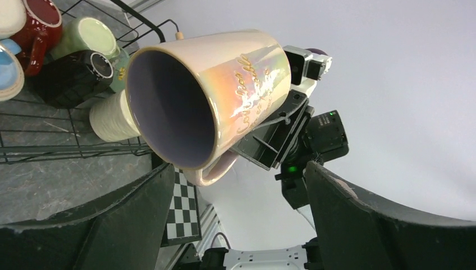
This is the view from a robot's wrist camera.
[INFO] the pale green mug @ (88, 35) left/right from fingers: left: 274 mm
[INFO] depth to the dish rack @ (46, 133): 427 mm
[INFO] Euclidean distance to the cream mug @ (209, 81) from fingertips: 53 mm
[INFO] sideways alignment to the black mug @ (74, 78): left: 273 mm
[INFO] the dark red mug @ (39, 36) L/R: left
[INFO] the dish rack @ (46, 133) horizontal side vs hand: left
[INFO] the dark red mug @ (39, 36) distance along gripper axis: 277 mm
